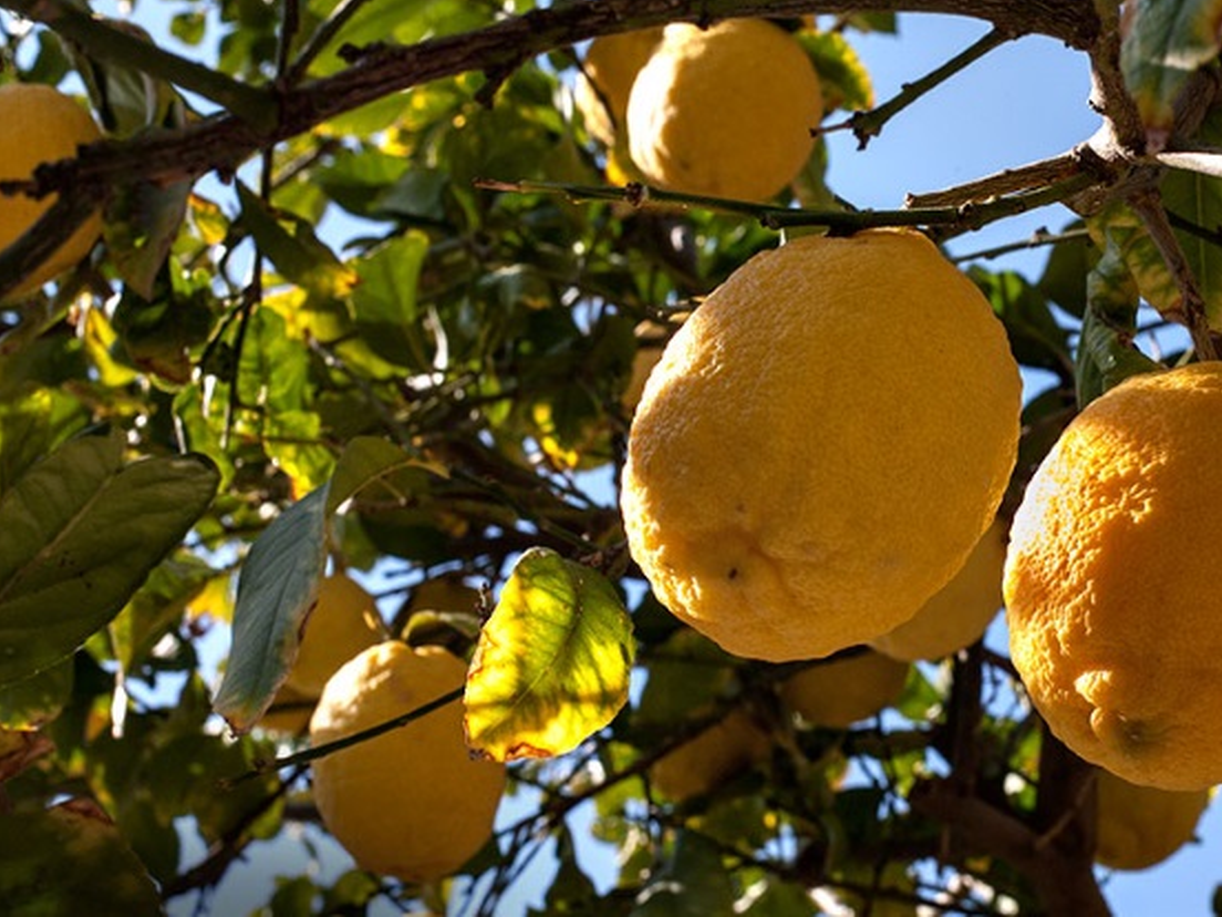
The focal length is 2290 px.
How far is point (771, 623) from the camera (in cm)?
57.7
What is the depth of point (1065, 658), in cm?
57.8
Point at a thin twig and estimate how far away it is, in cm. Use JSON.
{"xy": [917, 89], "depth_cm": 65.5}
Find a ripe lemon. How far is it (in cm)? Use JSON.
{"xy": [822, 446], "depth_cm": 56.5}
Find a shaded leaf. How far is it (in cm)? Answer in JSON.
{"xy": [54, 565], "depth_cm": 64.5}
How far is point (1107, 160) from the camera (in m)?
0.600
